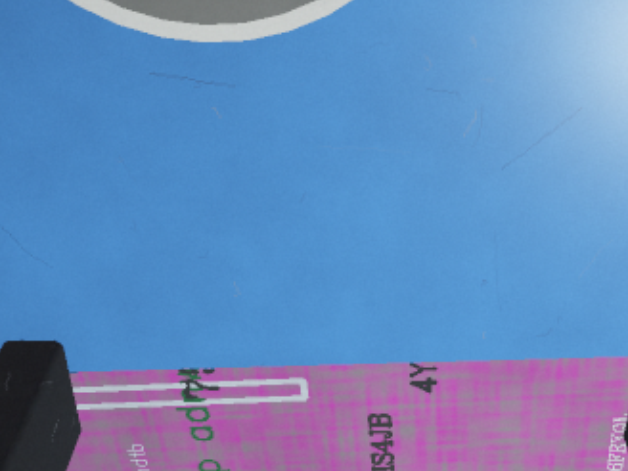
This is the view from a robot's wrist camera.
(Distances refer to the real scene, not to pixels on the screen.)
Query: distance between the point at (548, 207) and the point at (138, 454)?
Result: Approximately 0.188 metres
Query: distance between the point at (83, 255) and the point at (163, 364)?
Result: Approximately 0.053 metres
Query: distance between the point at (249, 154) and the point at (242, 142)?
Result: Approximately 0.005 metres
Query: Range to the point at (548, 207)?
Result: Approximately 0.277 metres
